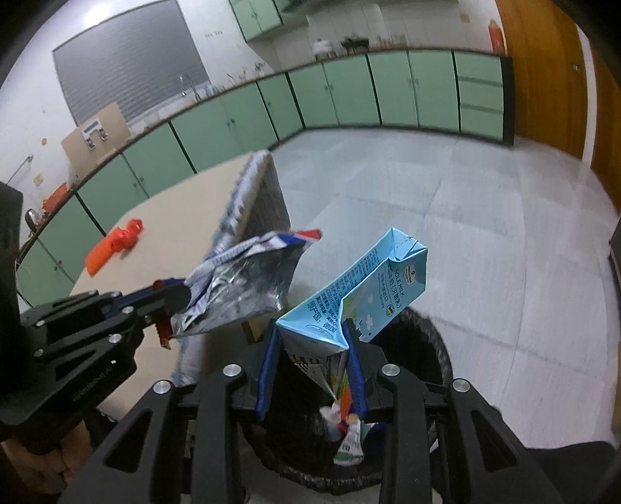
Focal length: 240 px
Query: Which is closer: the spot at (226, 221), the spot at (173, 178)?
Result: spot at (226, 221)
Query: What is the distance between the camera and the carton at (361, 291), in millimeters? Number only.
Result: 145
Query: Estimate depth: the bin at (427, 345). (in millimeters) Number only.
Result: 339
